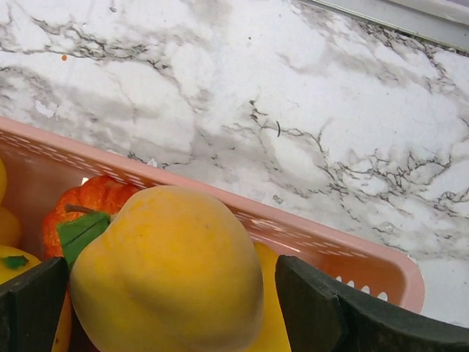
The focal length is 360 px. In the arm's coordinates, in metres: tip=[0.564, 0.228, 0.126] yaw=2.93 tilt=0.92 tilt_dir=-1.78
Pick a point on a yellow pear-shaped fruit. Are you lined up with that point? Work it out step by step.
Yellow pear-shaped fruit: pixel (168, 287)
Where the gripper would land if lowered straight down: (170, 262)
Gap right in the image ≈ 0.000 m
Gap up in the image ≈ -0.006 m
Image right, in the arm's axes = (cos(yaw), sin(yaw)) = (cos(2.93), sin(2.93)) = (-0.978, 0.210)
Image up, in the arm's axes = (-sin(yaw), cos(yaw)) = (-0.210, -0.978)
Move = gap right × image right + gap up × image up = 0.000 × (-0.978, 0.210) + (-0.006) × (-0.210, -0.978) = (0.001, 0.006) m
Goal = tip + move = (0.564, 0.228) + (0.001, 0.006) = (0.565, 0.234) m
Distance to move = √(0.001² + 0.006²) = 0.006 m
Lined up (within 0.02 m)? 0.006 < 0.02, so yes
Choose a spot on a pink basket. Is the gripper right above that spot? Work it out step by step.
Pink basket: pixel (47, 163)
Where the gripper would land if lowered straight down: (170, 262)
Gap right in the image ≈ -0.089 m
Gap up in the image ≈ 0.062 m
Image right, in the arm's axes = (cos(yaw), sin(yaw)) = (cos(2.93), sin(2.93)) = (-0.978, 0.210)
Image up, in the arm's axes = (-sin(yaw), cos(yaw)) = (-0.210, -0.978)
Move = gap right × image right + gap up × image up = -0.089 × (-0.978, 0.210) + 0.062 × (-0.210, -0.978) = (0.074, -0.079) m
Goal = tip + move = (0.564, 0.228) + (0.074, -0.079) = (0.638, 0.149) m
Distance to move = √(0.074² + (-0.079)²) = 0.108 m
Lined up (within 0.02 m)? 0.108 ≥ 0.02, so no
